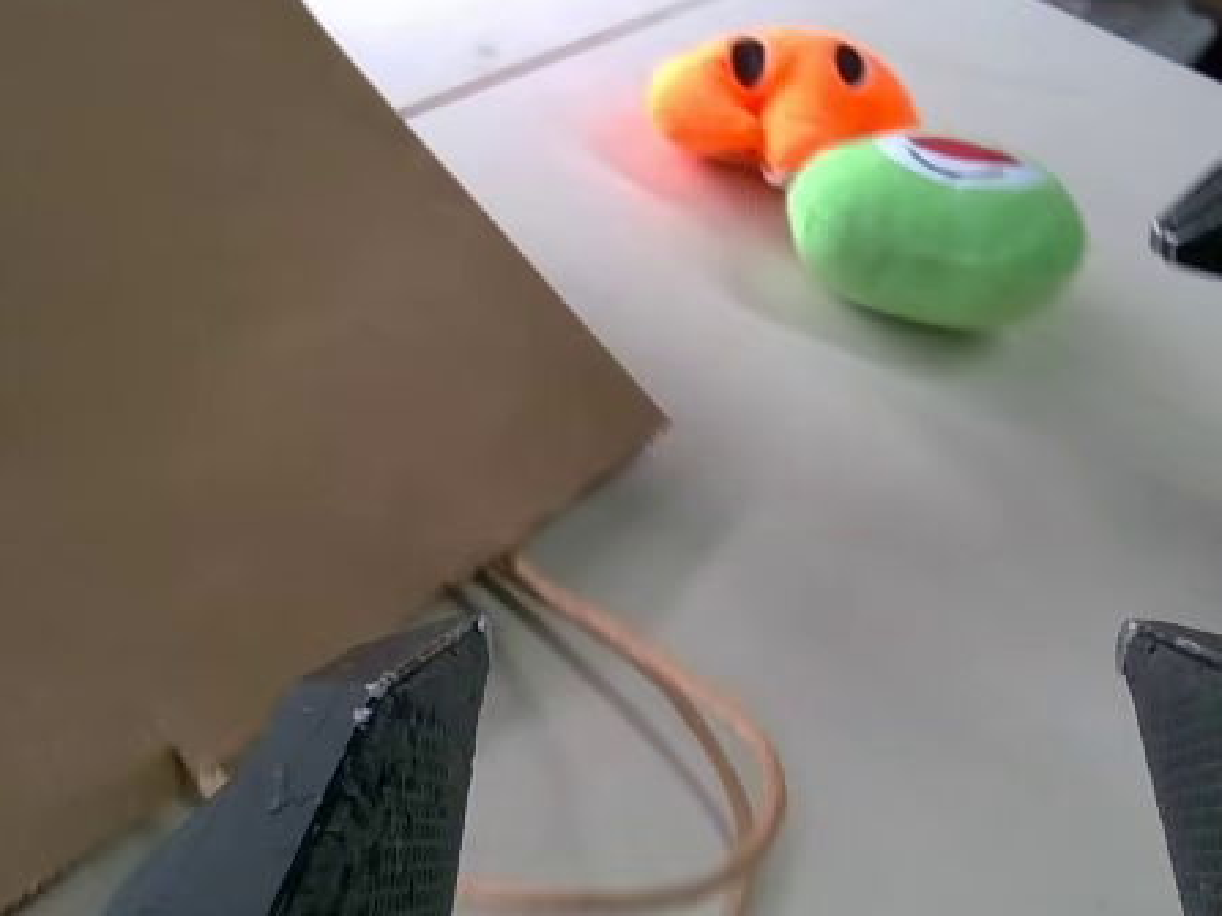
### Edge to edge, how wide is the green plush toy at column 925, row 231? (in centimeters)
5 cm

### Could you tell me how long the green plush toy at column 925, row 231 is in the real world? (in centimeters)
9 cm

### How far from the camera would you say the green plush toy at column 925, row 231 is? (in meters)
0.32 m

